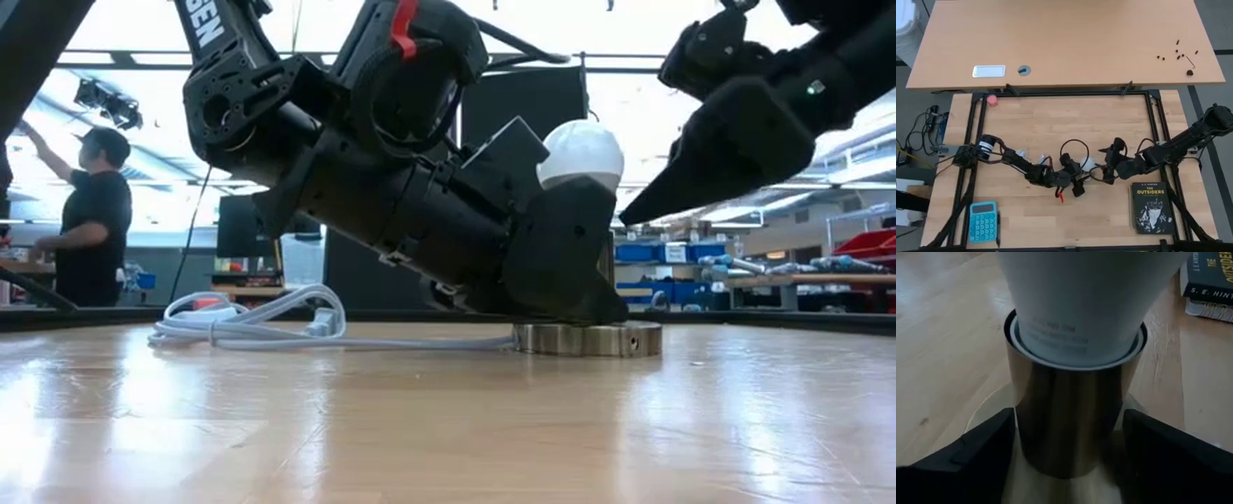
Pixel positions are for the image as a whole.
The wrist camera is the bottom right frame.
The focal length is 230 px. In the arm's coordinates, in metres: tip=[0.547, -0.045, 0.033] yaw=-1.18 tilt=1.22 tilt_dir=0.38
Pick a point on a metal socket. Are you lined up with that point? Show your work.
Metal socket: pixel (1067, 420)
Going straight down, the gripper lands at: (1064, 448)
Gap right in the picture ≈ -0.003 m
Gap up in the picture ≈ -0.018 m (measured in the arm's xy plane; from this camera angle, the point appears above the landing spot)
Picture right, in the arm's axes = (cos(yaw), sin(yaw)) = (cos(-1.18), sin(-1.18)) = (0.381, -0.925)
Picture up, in the arm's axes = (-sin(yaw), cos(yaw)) = (0.925, 0.381)
Move = gap right · picture right + gap up · picture up = -0.003 · (0.381, -0.925) + (-0.018) · (0.925, 0.381) = (-0.018, -0.004) m
Target = tip + move = (0.547, -0.045) + (-0.018, -0.004) = (0.529, -0.049) m
Distance to move = √((-0.018)² + (-0.004)²) = 0.018 m
Lined up (within 0.02 m)? 0.018 < 0.02, so yes
